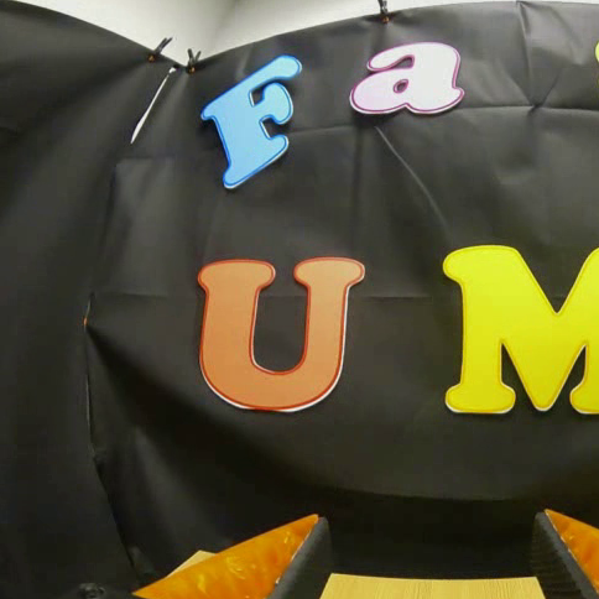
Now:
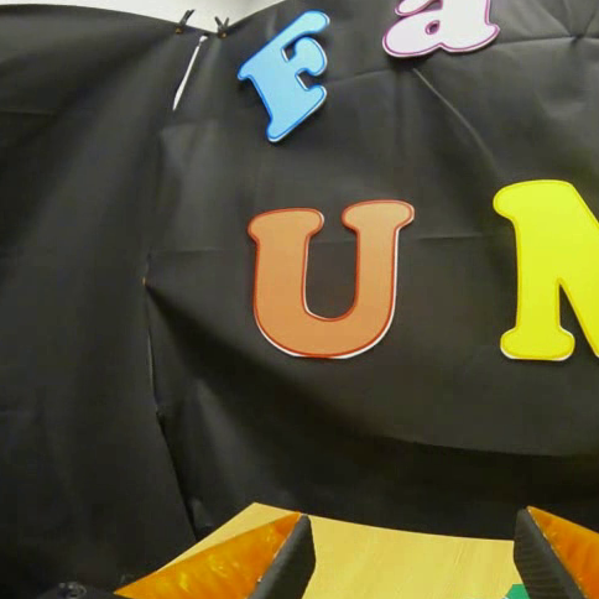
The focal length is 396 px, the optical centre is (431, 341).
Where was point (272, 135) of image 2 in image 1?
[229, 181]
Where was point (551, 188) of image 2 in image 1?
[498, 254]
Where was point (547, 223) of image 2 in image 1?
[493, 287]
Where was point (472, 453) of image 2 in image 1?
[418, 502]
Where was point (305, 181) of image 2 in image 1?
[258, 232]
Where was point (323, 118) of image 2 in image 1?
[282, 168]
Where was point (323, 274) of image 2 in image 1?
[272, 327]
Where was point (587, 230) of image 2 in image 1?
[529, 294]
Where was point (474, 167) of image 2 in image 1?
[426, 230]
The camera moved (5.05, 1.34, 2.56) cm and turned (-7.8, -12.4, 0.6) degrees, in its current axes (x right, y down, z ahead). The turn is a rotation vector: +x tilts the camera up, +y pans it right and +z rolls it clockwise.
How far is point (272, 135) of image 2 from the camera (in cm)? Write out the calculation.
Match in image 1: (229, 181)
Lens distortion: too large to triangulate
Depth by eye: about 58.5 cm
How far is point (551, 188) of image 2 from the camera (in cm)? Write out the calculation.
Match in image 1: (498, 254)
Lens distortion: too large to triangulate
Depth by eye: about 48.7 cm
